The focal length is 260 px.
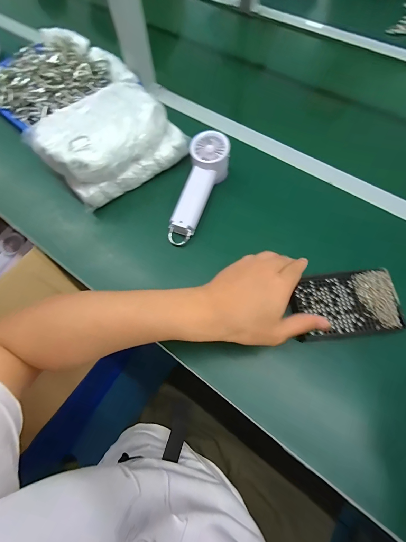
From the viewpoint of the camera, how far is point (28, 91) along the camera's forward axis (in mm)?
526

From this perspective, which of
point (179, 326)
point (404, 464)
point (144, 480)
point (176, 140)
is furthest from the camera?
point (176, 140)

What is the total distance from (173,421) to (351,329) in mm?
314

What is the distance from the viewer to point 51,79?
1.727ft

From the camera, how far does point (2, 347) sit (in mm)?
265

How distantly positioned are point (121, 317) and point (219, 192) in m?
0.388

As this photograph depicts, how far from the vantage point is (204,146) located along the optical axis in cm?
42.4

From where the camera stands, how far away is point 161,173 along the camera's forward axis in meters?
0.483

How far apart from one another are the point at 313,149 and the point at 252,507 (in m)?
1.275

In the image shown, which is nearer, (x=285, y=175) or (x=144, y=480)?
(x=144, y=480)

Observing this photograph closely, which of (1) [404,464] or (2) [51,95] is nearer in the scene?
(1) [404,464]

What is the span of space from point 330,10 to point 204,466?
1297 mm

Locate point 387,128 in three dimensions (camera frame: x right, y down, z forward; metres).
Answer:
(0.695, -0.536, 0.961)

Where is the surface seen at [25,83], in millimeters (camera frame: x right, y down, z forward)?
(-369, -390, 531)

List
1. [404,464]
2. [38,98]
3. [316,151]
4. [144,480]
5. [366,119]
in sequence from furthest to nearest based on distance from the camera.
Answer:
[316,151] → [366,119] → [38,98] → [404,464] → [144,480]

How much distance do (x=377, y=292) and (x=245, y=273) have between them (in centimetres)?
21.0

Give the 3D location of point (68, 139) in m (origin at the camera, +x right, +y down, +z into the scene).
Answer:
(-0.215, -0.209, 0.408)

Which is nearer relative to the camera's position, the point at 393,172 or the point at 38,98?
the point at 38,98

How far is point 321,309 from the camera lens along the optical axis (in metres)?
0.353

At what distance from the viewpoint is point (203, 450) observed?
0.414m

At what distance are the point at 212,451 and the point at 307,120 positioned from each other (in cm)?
125.1

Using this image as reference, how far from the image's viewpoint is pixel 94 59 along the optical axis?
55.0 centimetres

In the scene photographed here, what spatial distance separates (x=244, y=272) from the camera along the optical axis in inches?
11.17
